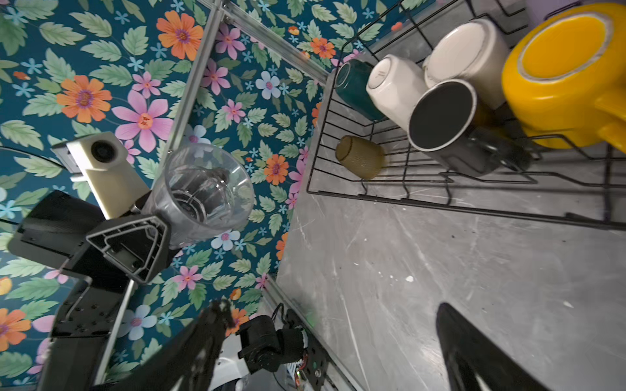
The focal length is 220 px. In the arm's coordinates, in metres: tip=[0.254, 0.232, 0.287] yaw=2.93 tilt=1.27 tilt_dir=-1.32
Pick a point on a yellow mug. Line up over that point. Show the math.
Yellow mug: pixel (564, 74)
Going straight down, the gripper lands at: (537, 323)
Error right in the picture ≈ 0.113 m
Error up in the picture ≈ 0.148 m
Picture right, in the arm's axes = (cos(yaw), sin(yaw)) = (cos(2.93), sin(2.93)) = (-0.978, 0.210)
Picture up, in the arm's axes = (-sin(yaw), cos(yaw)) = (-0.210, -0.978)
Move = error right × picture right + error up × picture up = 0.113 × (-0.978, 0.210) + 0.148 × (-0.210, -0.978) = (-0.142, -0.121) m
Target = tip + move = (0.254, 0.232) + (-0.142, -0.121) = (0.112, 0.111) m
Length of the move = √((-0.142)² + (-0.121)²) = 0.187 m
Already lined up (within 0.02 m)? 0.187 ≥ 0.02, so no
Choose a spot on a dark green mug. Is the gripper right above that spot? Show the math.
Dark green mug: pixel (355, 71)
Going straight down, the gripper lands at: (537, 323)
Error right in the picture ≈ -0.073 m
Error up in the picture ≈ 0.379 m
Picture right, in the arm's axes = (cos(yaw), sin(yaw)) = (cos(2.93), sin(2.93)) = (-0.978, 0.210)
Picture up, in the arm's axes = (-sin(yaw), cos(yaw)) = (-0.210, -0.978)
Move = error right × picture right + error up × picture up = -0.073 × (-0.978, 0.210) + 0.379 × (-0.210, -0.978) = (-0.008, -0.386) m
Target = tip + move = (0.254, 0.232) + (-0.008, -0.386) = (0.246, -0.154) m
Length of the move = √((-0.008)² + (-0.386)²) = 0.386 m
Lined up (within 0.02 m)? 0.386 ≥ 0.02, so no
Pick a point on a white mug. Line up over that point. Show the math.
White mug: pixel (396, 87)
Going straight down, the gripper lands at: (537, 323)
Error right in the picture ≈ -0.011 m
Error up in the picture ≈ 0.272 m
Picture right, in the arm's axes = (cos(yaw), sin(yaw)) = (cos(2.93), sin(2.93)) = (-0.978, 0.210)
Picture up, in the arm's axes = (-sin(yaw), cos(yaw)) = (-0.210, -0.978)
Move = error right × picture right + error up × picture up = -0.011 × (-0.978, 0.210) + 0.272 × (-0.210, -0.978) = (-0.046, -0.268) m
Target = tip + move = (0.254, 0.232) + (-0.046, -0.268) = (0.208, -0.036) m
Length of the move = √((-0.046)² + (-0.268)²) = 0.272 m
Already lined up (within 0.02 m)? 0.272 ≥ 0.02, so no
